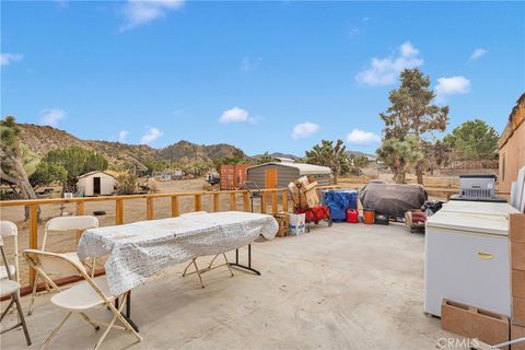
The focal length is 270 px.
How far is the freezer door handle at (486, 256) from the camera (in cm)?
208.6
